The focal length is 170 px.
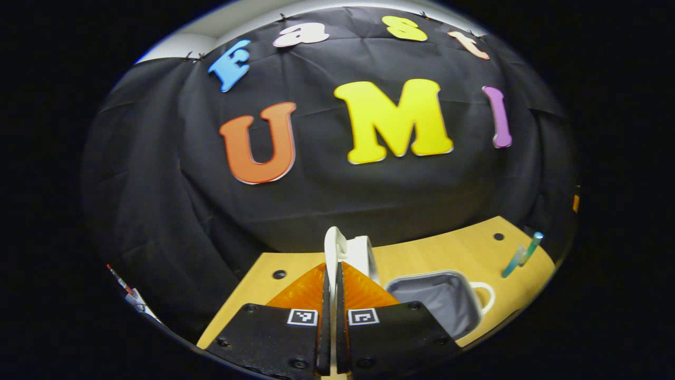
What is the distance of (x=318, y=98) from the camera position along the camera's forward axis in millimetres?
460

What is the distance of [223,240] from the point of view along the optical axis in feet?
1.957

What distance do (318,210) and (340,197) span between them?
95mm

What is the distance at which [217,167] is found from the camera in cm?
51.9

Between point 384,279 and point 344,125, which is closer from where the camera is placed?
point 384,279

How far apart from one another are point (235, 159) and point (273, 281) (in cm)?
49.0

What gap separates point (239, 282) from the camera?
2.006 feet

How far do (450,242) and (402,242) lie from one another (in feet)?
0.631

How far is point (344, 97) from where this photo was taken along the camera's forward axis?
449mm

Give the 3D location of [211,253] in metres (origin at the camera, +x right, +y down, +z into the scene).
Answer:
(-0.544, 0.293, 0.538)

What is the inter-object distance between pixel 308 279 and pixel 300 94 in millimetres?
572

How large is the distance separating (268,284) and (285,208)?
0.298m

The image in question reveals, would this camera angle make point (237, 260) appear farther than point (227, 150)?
Yes

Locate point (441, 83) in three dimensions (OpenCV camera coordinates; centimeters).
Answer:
(38.8, -46.6, 40.5)

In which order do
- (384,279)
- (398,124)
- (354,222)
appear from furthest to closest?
(354,222), (398,124), (384,279)

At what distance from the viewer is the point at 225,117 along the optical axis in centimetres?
48.0

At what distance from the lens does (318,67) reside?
1.387ft

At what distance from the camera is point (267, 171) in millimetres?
532

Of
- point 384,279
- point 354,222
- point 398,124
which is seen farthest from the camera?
point 354,222

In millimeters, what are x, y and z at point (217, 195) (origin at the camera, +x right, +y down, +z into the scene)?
(-467, 10, 542)

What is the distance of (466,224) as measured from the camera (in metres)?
0.581

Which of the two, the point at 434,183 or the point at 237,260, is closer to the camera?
the point at 434,183

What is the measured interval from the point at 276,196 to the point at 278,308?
20.70 inches
